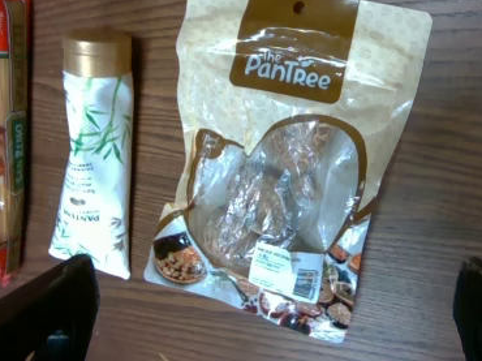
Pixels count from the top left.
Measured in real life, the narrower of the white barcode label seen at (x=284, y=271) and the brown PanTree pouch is the white barcode label.
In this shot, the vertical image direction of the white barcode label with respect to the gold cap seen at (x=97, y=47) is down.
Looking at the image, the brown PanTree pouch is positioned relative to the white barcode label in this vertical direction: up.
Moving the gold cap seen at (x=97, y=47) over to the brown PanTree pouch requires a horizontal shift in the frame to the right.
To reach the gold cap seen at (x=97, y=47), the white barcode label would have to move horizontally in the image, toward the left.
